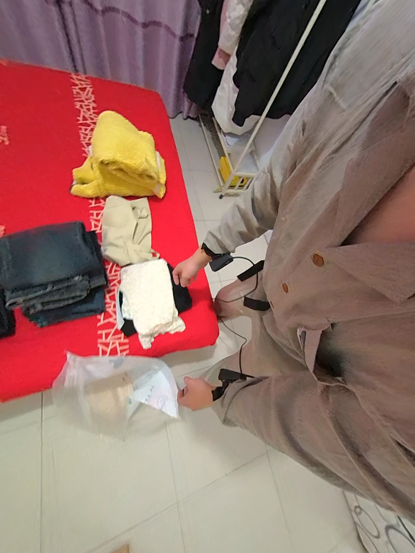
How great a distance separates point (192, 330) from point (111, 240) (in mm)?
566

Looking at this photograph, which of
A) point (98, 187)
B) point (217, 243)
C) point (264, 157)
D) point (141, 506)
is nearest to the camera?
point (217, 243)

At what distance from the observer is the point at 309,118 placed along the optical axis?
0.237m

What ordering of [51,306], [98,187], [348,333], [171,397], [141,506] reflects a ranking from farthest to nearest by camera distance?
1. [141,506]
2. [98,187]
3. [171,397]
4. [51,306]
5. [348,333]

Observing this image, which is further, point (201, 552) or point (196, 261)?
point (201, 552)

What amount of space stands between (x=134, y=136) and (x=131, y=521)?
196.0 cm

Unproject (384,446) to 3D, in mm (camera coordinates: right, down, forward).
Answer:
(150, 145, 160)

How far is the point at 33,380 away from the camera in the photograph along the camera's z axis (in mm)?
719

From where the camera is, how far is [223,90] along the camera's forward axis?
170.7 centimetres

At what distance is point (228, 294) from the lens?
2.803ft

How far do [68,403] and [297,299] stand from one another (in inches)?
56.52

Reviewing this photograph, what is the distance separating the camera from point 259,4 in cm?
106.5

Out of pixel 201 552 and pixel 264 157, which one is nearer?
pixel 201 552

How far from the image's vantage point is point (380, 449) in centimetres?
16.2

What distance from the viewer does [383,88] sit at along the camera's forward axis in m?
0.166

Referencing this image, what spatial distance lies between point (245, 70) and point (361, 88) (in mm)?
1563

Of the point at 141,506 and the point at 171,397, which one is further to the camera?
the point at 141,506

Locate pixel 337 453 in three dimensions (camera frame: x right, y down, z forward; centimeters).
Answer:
(14.6, 19.8, 21.1)

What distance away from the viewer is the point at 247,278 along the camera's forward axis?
2.437ft

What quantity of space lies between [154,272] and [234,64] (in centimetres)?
196.1

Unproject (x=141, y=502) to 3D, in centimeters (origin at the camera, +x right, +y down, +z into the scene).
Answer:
(-36.0, 123.8, 103.0)

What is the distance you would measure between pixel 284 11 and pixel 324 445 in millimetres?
1877

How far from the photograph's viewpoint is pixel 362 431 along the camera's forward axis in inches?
7.03
